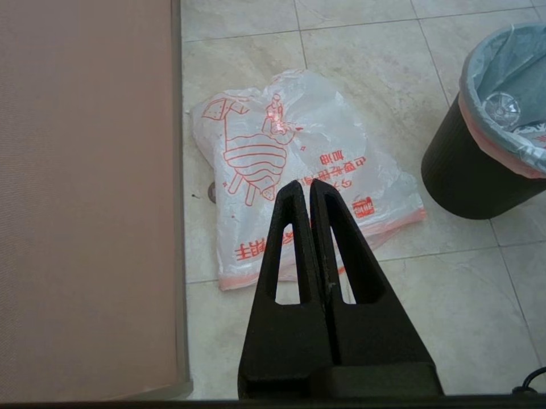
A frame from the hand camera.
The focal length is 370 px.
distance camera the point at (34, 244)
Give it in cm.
30.6cm, roughly.
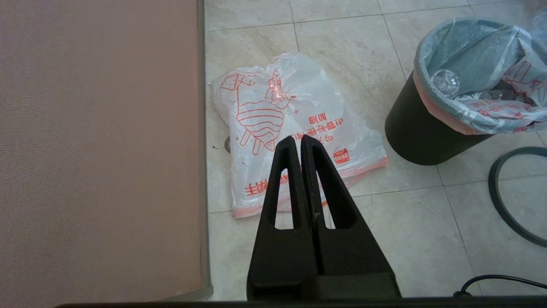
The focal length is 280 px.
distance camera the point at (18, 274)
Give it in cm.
21.3cm, roughly.
